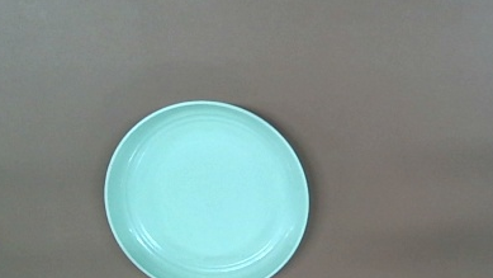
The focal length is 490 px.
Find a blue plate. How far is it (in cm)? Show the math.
Pixel: (205, 192)
Opposite edges: (105, 198), (308, 198)
Size in the image = 308 - 105 = 203 px
Actual size: about 19.9 cm
Depth = focal length * actual size / size in the image = 490 * 19.9 / 203 = 48.0 cm
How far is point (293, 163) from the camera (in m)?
0.477
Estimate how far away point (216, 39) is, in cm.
46.2
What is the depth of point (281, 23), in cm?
46.0
